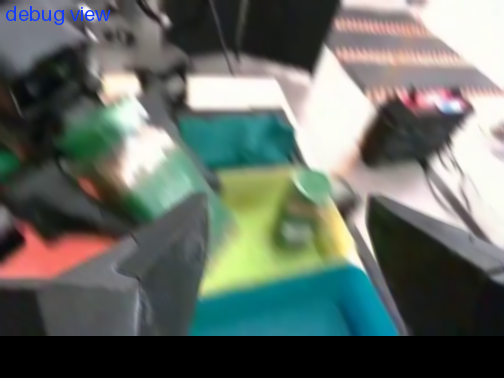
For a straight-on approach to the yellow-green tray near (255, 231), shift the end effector 1.8 cm to the left and 18.5 cm down.
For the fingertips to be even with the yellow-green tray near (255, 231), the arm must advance 26.0 cm.
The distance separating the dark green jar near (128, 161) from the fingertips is 9.9 cm.
